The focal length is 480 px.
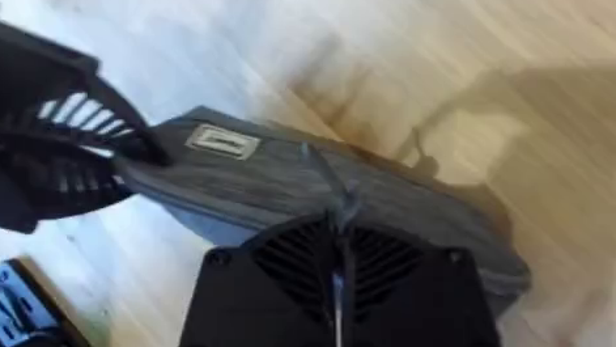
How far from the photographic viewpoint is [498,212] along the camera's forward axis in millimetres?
281

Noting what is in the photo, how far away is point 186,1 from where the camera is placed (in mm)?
347

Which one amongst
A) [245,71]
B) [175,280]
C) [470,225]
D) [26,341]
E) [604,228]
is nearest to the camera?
[470,225]

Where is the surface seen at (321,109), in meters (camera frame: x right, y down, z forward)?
(0.009, -0.042, 0.317)

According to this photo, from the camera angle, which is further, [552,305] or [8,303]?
[8,303]

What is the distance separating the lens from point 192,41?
0.348 meters

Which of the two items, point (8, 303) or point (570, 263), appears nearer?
point (570, 263)

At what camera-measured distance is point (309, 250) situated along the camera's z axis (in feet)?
0.510

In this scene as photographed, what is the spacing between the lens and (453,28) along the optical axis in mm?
281

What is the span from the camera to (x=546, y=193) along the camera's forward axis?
270 millimetres

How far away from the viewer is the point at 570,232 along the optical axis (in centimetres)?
26.7

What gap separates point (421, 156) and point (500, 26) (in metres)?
0.087

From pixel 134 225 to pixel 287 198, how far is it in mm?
200

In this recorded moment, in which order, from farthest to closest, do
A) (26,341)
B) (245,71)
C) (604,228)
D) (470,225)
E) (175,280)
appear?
(26,341) > (175,280) > (245,71) > (604,228) > (470,225)

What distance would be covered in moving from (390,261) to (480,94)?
0.568 feet

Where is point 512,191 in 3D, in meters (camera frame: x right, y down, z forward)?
(0.121, 0.011, 0.277)

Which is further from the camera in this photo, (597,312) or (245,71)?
(245,71)

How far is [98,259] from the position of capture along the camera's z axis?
40.5cm

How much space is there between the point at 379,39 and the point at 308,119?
2.71 inches

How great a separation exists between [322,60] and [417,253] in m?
0.197

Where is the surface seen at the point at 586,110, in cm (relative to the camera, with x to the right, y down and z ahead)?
(15.5, -3.5, 25.9)

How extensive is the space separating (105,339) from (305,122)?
262 millimetres

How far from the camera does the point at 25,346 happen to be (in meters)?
0.401
